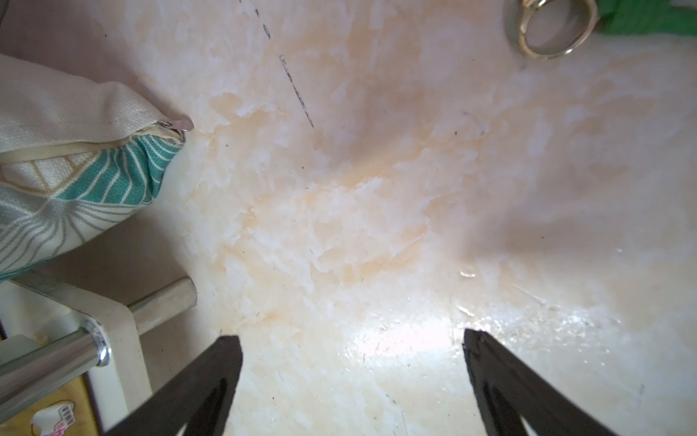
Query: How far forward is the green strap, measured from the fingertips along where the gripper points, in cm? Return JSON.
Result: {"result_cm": 4.1}
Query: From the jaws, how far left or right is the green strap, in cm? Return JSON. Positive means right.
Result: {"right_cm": 9.4}
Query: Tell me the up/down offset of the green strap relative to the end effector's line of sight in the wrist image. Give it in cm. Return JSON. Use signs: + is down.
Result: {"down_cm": -10.7}
